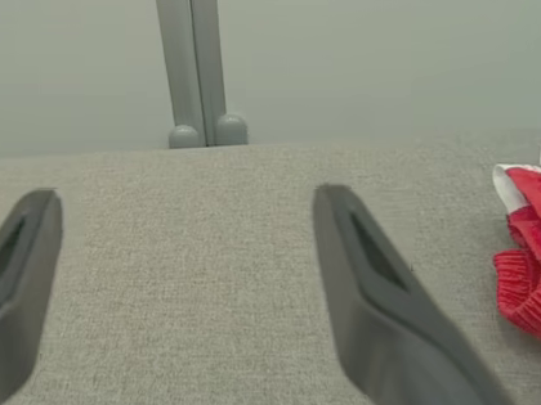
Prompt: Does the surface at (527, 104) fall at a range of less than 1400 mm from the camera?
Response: yes

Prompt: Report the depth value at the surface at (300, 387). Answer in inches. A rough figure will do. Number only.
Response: 11

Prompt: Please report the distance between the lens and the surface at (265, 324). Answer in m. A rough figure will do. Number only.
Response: 0.30

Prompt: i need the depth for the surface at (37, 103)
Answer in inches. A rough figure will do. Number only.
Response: 29

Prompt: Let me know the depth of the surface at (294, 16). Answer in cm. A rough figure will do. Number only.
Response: 71

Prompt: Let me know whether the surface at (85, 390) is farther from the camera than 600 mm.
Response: no

